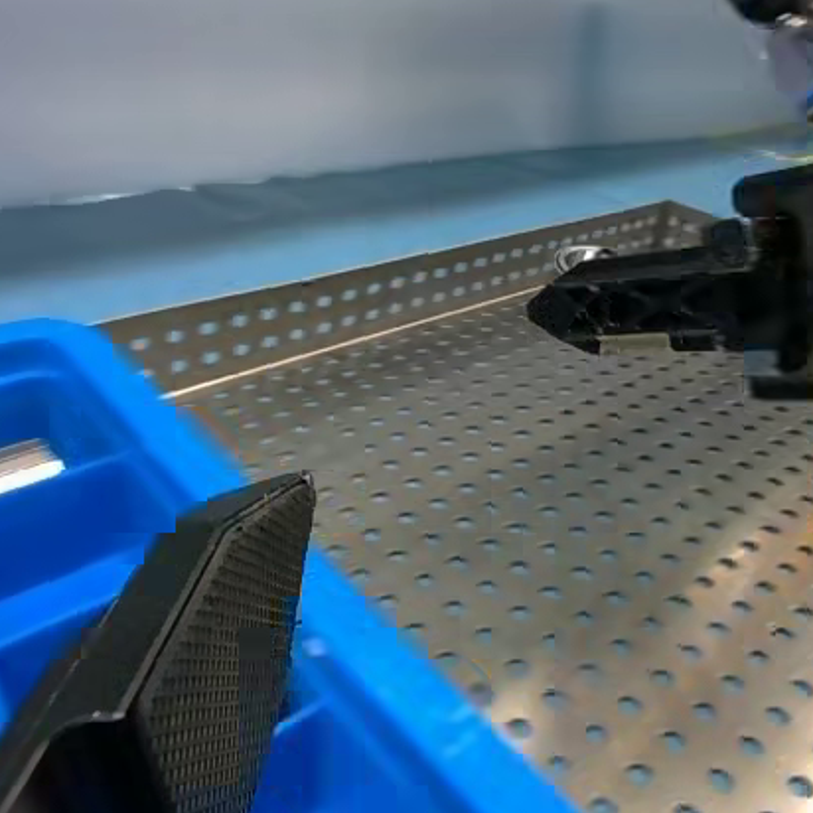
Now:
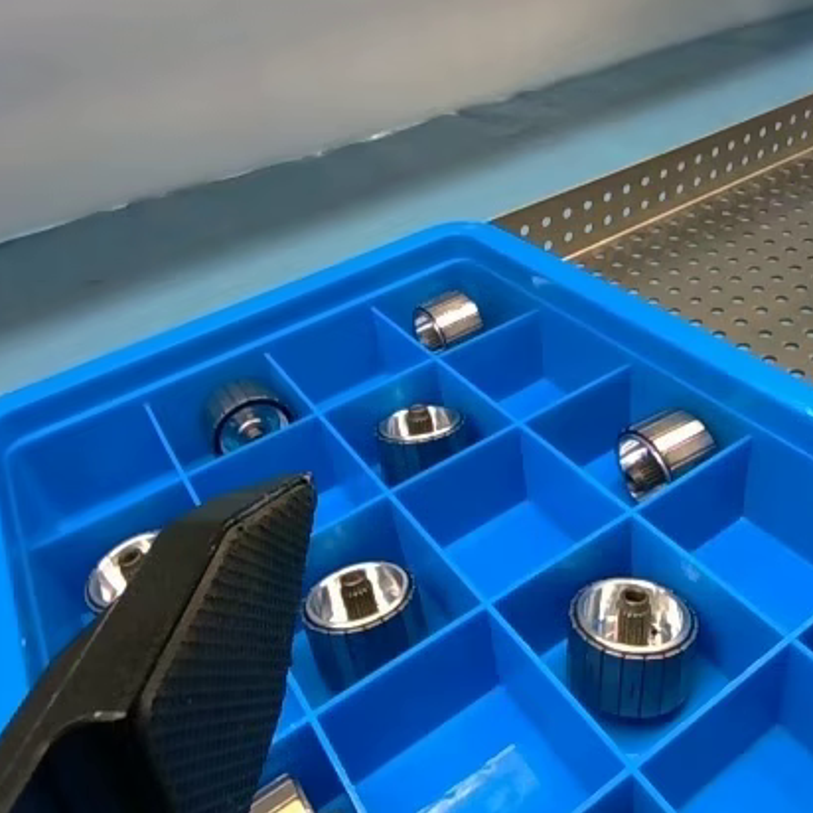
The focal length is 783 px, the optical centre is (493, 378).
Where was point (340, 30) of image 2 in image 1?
[41, 69]
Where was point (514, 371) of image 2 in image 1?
[73, 541]
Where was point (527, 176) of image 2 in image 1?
[240, 271]
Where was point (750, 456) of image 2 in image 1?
[319, 734]
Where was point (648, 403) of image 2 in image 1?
hidden
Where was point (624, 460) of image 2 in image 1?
hidden
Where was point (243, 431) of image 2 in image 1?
out of view
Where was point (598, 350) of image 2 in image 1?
hidden
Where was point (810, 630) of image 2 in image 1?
out of view
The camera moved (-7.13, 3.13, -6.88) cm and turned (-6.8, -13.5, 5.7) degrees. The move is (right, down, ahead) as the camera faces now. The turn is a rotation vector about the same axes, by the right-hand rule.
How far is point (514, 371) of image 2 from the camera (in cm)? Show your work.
Same point in image 1: (73, 541)
Lens distortion: small
Without the rotation = (73, 541) rotated by (6.8, 13.5, -5.7) degrees = (304, 464)
Parallax in x = 304 − 514 = -210 px
Pixels from centre = 304 − 493 = -189 px
Depth = (focal length × move right − pixels from centre × move ahead) ÷ parallax = (783 × (-7.13) − (-189) × (-6.88)) ÷ (-210) = (-5582.79 − 1300.32) ÷ (-210) = -6883.11 ÷ (-210) = 32.8 cm
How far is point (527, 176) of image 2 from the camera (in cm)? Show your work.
Same point in image 1: (240, 271)
Lens distortion: small
Without the rotation = (240, 271) rotated by (6.8, 13.5, -5.7) degrees = (416, 198)
Parallax in x = 416 − 527 = -111 px
Pixels from centre = 416 − 493 = -77 px
Depth = (focal length × move right − pixels from centre × move ahead) ÷ parallax = (783 × (-7.13) − (-77) × (-6.88)) ÷ (-111) = (-5582.79 − 529.76) ÷ (-111) = -6112.55 ÷ (-111) = 55.1 cm
